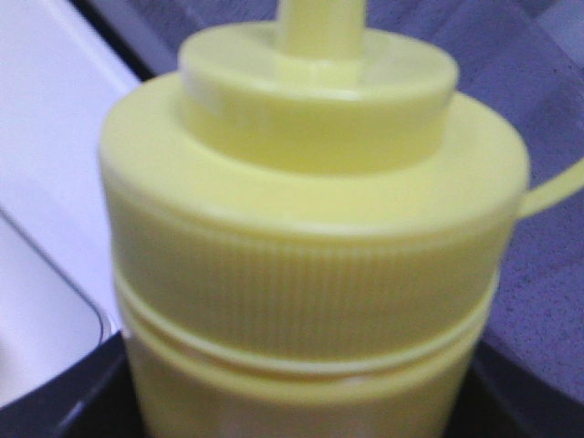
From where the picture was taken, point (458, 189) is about 6.9 centimeters away.
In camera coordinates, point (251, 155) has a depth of 5.7 centimeters.
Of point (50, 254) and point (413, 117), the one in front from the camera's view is point (413, 117).
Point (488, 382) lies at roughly 6.7 centimeters from the camera.
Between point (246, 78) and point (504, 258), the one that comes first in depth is point (246, 78).
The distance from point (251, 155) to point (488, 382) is 4.8 centimeters.
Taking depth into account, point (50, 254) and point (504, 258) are 31.7 centimeters apart.
